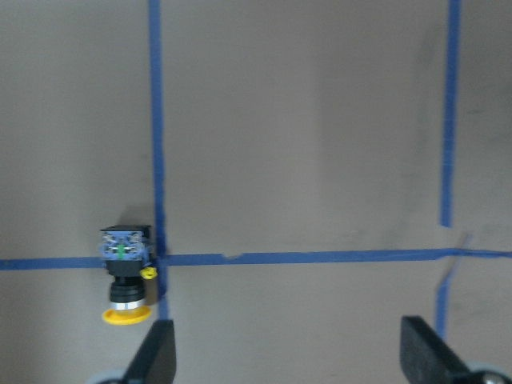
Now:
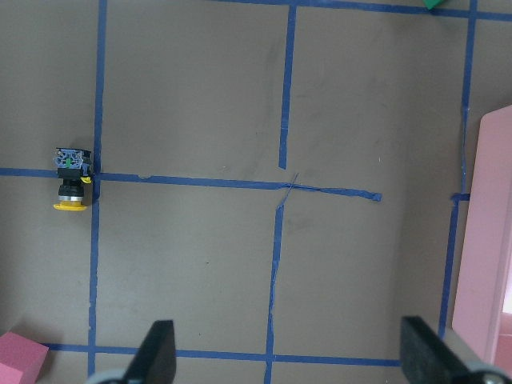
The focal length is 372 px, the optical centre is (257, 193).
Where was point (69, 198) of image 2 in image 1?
[125, 305]
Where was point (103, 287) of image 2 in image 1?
out of view
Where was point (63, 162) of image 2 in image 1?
[113, 250]
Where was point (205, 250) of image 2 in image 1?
[331, 356]
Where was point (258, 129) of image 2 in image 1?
[403, 169]
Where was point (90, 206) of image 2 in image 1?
[155, 306]
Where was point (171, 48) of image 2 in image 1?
[260, 55]
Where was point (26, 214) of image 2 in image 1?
[64, 322]
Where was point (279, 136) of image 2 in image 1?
[438, 177]
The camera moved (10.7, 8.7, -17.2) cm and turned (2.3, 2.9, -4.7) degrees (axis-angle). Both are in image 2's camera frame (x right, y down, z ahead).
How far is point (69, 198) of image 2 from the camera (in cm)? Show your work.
In image 1: (125, 305)
Lens distortion: small
With the camera's turn undone = (125, 305) rotated by (-2.3, -2.9, 4.7) degrees = (92, 312)
Shift in y = 312 - 198 = 114 px
Pixels from centre = 312 - 193 = 119 px
Depth = (focal length · move down - pixels from centre · move ahead) / shift = (372 · 8.7 - 119 · (-17.2)) / 114 = (3236.4 - (-2046.8)) / 114 = 5283.2 / 114 = 46.3 cm
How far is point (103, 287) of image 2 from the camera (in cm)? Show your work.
In image 1: out of view, so can't triangulate
Depth ≈ 49.8 cm
